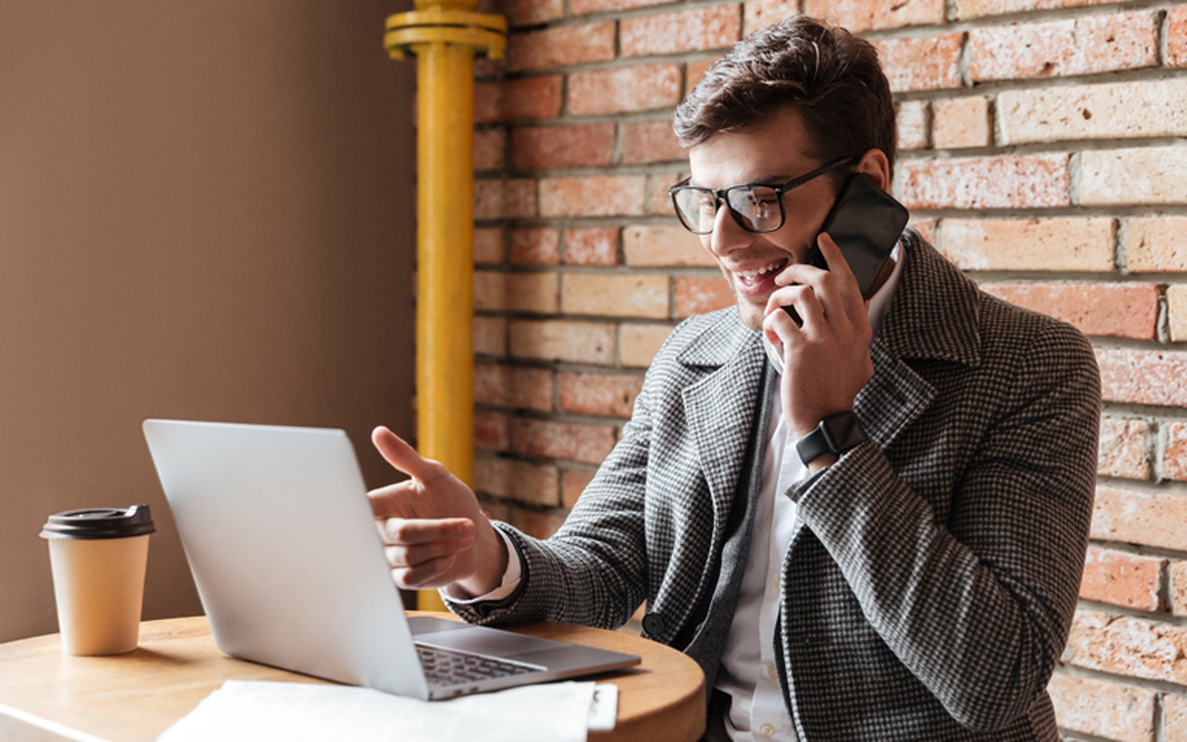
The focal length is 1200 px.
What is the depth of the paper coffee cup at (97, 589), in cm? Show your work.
Edges: (97, 508), (97, 655)
Actual size ≈ 14.6 cm
Size in the image = 655 - 508 = 147 px
Depth = focal length * actual size / size in the image = 1200 * 14.6 / 147 = 119.2 cm
